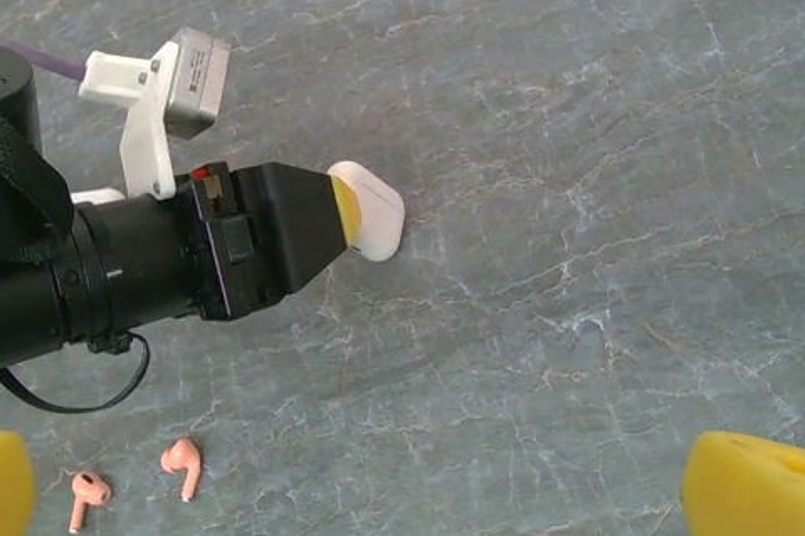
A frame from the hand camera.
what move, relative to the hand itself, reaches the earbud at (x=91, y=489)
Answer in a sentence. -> Relative to the gripper's fingertips, the earbud at (x=91, y=489) is positioned 15.0 centimeters to the left, 23.0 centimeters down and 19.6 centimeters forward.
